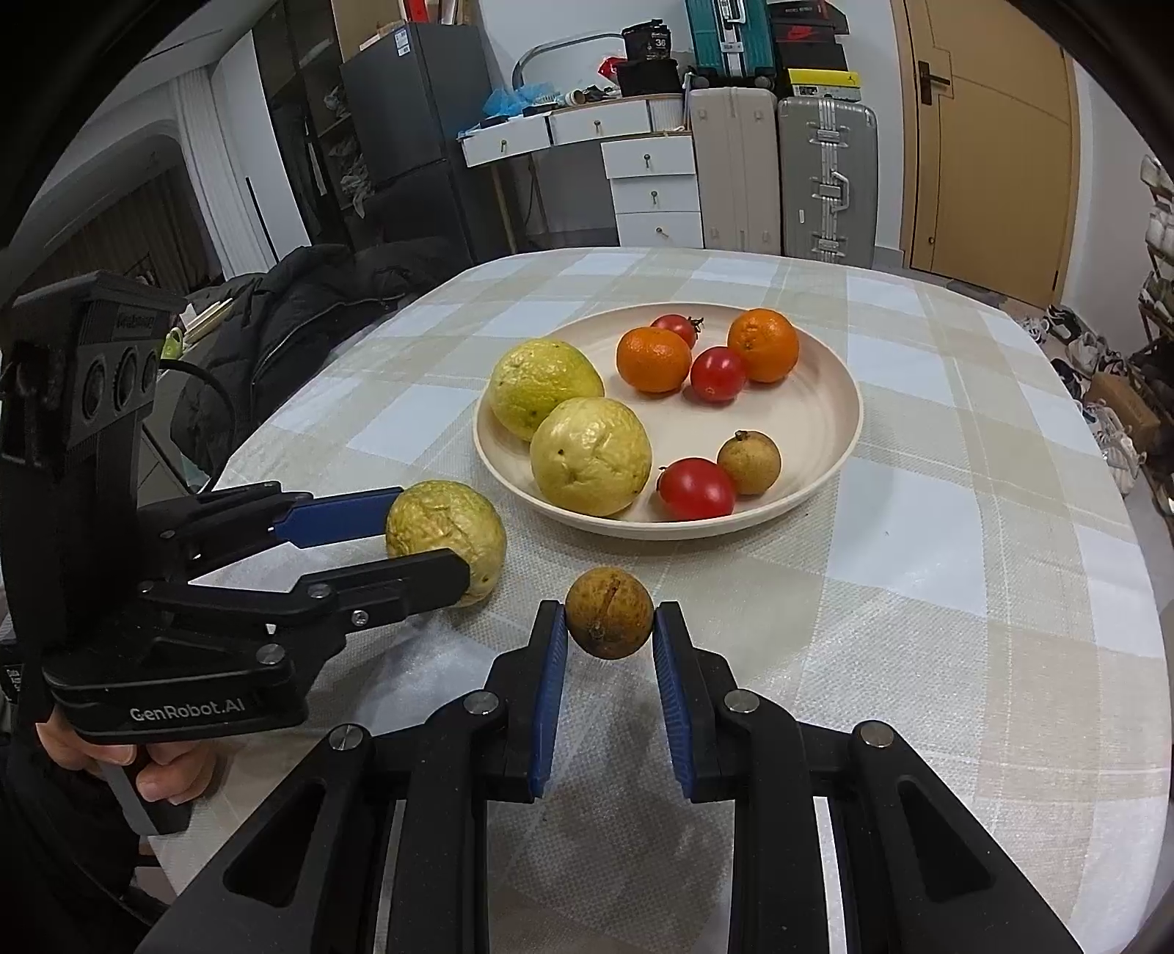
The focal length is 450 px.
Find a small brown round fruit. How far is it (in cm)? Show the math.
Pixel: (610, 622)
Edges: (609, 566), (609, 660)
Apparent size = 660 - 566 = 94 px
Physical size ≈ 2.5 cm
Depth = focal length × physical size / apparent size = 450 × 2.5 / 94 = 12.0 cm
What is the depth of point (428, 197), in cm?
172.6
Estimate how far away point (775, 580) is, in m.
0.162
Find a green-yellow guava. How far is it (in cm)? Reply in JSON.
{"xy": [448, 533], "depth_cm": 14.4}
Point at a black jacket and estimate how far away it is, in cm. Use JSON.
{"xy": [309, 316], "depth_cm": 59.2}
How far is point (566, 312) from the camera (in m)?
0.364
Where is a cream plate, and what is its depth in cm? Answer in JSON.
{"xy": [830, 390], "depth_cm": 21.5}
